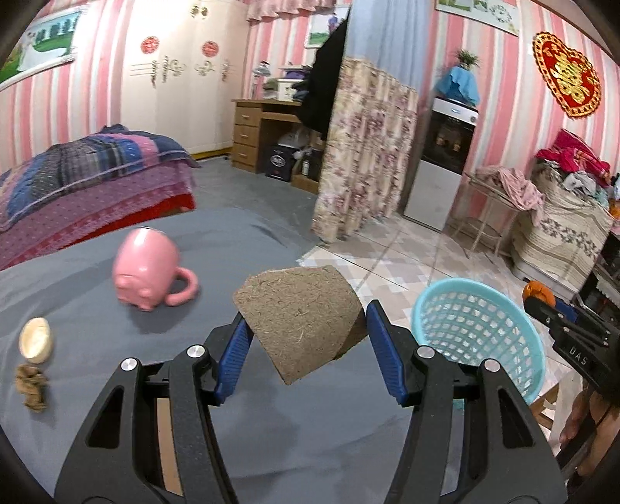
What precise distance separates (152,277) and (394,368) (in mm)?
236

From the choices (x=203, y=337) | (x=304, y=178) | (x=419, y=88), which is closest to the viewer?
(x=203, y=337)

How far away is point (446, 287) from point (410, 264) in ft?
3.30

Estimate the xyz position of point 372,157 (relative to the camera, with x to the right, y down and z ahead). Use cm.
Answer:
(32.8, -46.1, 116.2)

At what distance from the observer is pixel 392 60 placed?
2.867 ft

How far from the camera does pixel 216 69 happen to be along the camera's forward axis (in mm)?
2072

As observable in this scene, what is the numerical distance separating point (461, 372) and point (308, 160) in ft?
6.75

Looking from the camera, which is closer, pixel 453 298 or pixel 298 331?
pixel 298 331

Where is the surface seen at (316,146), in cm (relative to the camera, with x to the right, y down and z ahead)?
(5.1, -81.8, 184.9)

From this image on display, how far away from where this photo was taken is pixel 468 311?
0.36 metres

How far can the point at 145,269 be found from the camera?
20.5cm

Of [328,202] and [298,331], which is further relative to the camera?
[328,202]

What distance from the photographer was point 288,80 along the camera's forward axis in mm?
1909

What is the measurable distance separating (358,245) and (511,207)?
105.0 cm

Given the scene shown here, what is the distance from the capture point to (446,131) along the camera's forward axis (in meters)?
1.40

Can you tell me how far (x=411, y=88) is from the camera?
113.3cm

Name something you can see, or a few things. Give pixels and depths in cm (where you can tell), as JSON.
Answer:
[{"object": "curtain", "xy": [364, 155], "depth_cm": 108.8}, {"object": "walls", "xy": [500, 78]}, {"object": "bench", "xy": [78, 302]}, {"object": "quilt", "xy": [89, 171]}, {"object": "mug", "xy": [149, 268], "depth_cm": 20.8}, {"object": "board", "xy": [300, 318], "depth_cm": 10.7}]

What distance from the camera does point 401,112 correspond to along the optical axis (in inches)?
46.96
